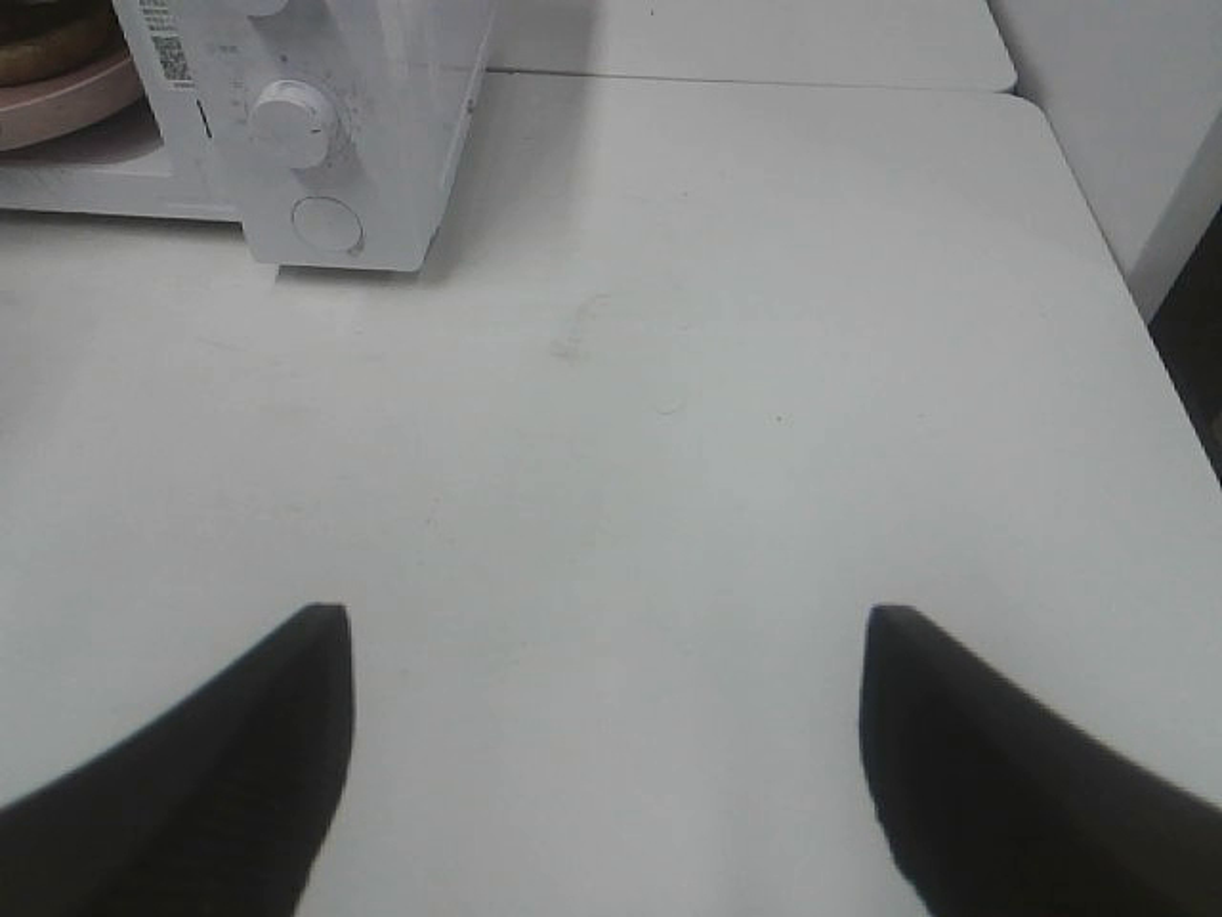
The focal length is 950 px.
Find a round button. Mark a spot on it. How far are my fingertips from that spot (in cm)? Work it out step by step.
Where the fingertips would meet: at (612, 669), depth ~ 12.0 cm
Round button: at (294, 123), depth ~ 43.9 cm
Ahead = object depth - fingertip depth = 43.9 - 12.0 = 31.9 cm
Right of the fingertips ~ -14.5 cm
Down from the fingertips ~ -16.8 cm
Total distance = sqrt(ahead**2 + right**2 + down**2) = sqrt(31.9**2 + (-14.5)**2 + (-16.8)**2) = 38.9 cm
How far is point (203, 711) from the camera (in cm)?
8.8
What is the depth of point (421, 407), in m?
0.478
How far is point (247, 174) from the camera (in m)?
0.481
